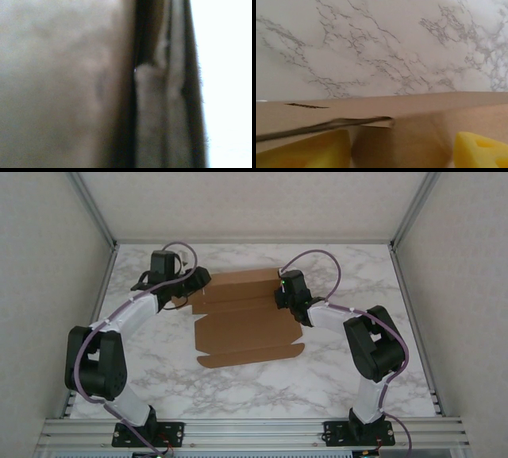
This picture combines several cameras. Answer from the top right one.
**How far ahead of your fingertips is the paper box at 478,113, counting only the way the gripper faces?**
Approximately 1.9cm

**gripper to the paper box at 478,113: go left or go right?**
Right

